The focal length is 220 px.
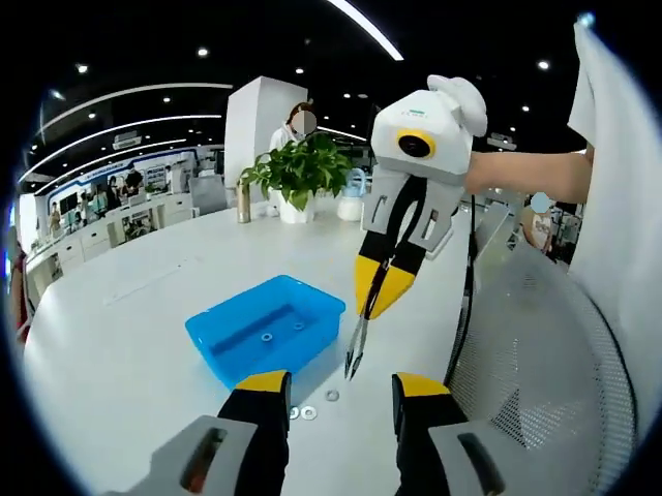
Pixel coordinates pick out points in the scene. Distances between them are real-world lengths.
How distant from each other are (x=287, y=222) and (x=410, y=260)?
71.2 centimetres

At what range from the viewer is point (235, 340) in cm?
25.1

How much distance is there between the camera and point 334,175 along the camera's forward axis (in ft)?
2.282

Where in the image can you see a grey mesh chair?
(538, 361)

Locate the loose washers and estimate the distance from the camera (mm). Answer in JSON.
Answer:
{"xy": [308, 413], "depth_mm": 179}

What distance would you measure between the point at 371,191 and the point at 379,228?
35 millimetres

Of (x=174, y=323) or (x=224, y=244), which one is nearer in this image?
(x=174, y=323)

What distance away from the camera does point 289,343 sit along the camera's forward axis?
0.647 ft

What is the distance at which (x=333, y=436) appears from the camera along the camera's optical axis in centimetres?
15.8

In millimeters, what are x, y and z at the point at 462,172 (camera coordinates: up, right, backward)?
(70, 85, -130)

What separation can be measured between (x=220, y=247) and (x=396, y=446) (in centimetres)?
62.1

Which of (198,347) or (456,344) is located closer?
(198,347)

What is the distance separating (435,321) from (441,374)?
4.17 inches

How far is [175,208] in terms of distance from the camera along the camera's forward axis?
197.7cm

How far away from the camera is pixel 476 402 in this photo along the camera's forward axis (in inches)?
6.80

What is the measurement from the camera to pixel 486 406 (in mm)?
156

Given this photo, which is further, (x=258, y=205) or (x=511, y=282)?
(x=258, y=205)

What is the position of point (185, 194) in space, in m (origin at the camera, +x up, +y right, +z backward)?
(0.890, -1.915, -1.989)

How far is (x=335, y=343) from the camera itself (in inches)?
10.70
